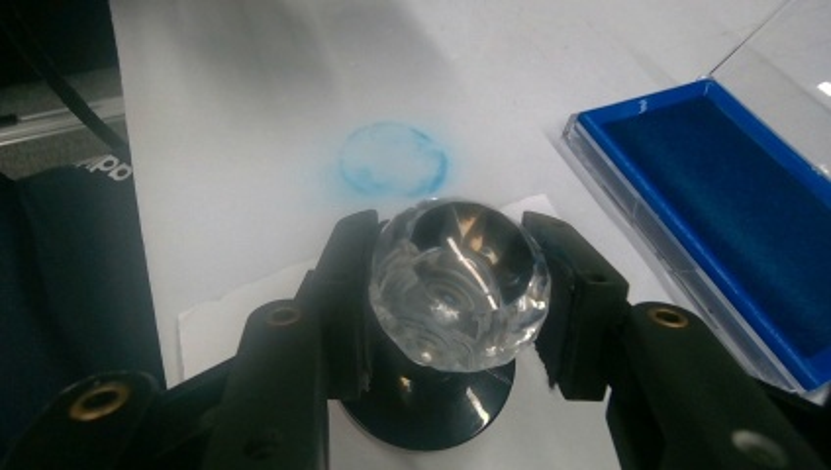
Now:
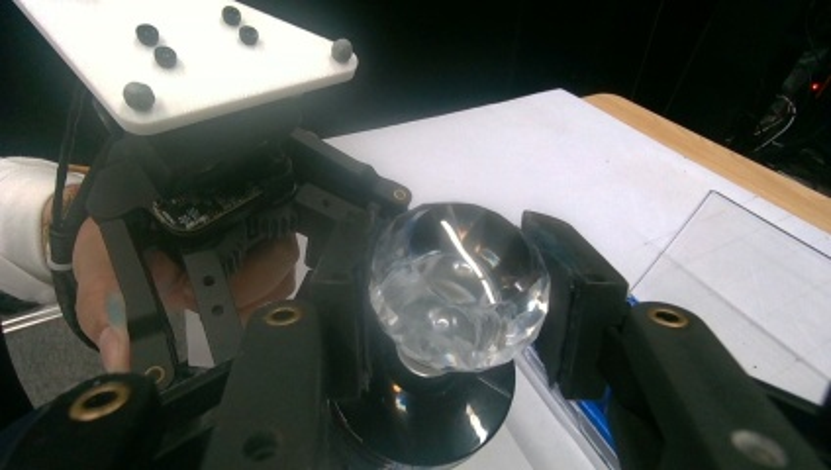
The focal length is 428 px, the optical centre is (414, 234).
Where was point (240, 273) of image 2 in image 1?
out of view
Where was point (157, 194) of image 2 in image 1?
out of view
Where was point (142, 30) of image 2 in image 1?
out of view
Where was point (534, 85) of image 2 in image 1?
out of view
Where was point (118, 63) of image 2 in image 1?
out of view
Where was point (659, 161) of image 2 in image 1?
out of view
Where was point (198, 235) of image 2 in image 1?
out of view
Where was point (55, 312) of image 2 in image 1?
[13, 134]
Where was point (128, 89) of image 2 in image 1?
out of view
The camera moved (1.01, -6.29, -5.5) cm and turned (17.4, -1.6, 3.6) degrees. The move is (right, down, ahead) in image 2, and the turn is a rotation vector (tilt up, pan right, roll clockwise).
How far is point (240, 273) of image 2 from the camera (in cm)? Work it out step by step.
In image 1: out of view, so can't triangulate
Estimated depth: about 16.0 cm
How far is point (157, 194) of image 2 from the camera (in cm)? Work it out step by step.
In image 1: out of view, so can't triangulate
Estimated depth: about 13.2 cm
